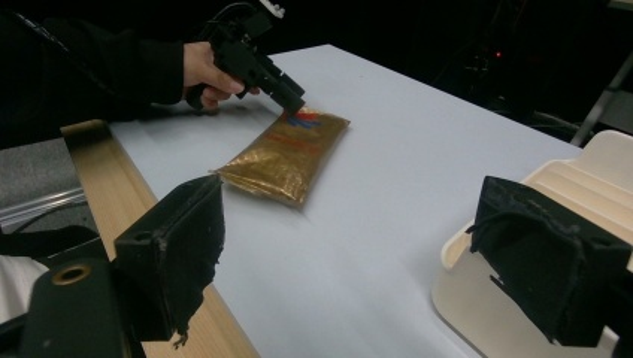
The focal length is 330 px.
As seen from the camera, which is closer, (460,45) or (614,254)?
(614,254)

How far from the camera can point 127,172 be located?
0.365m

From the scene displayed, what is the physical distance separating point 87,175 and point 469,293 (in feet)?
1.301

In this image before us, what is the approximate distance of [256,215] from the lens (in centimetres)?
30.9

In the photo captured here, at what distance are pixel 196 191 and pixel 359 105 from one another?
18.10 inches

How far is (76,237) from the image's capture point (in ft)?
1.329

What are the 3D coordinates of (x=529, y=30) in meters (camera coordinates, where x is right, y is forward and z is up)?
(1.195, 1.804, 0.831)

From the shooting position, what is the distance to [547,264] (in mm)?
73

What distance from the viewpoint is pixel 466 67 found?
170.1 centimetres

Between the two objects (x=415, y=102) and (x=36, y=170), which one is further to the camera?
(x=36, y=170)

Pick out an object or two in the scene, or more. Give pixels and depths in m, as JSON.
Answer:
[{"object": "tray", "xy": [590, 179], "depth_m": 0.282}]

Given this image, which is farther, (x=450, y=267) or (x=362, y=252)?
(x=362, y=252)

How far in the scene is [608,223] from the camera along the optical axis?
0.254 meters

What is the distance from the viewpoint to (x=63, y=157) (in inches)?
54.41

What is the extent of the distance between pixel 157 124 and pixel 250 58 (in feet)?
0.519

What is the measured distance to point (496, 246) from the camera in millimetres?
91

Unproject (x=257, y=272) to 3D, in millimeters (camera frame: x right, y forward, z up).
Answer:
(-47, 260, -75)

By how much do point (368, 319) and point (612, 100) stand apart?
1.746 meters
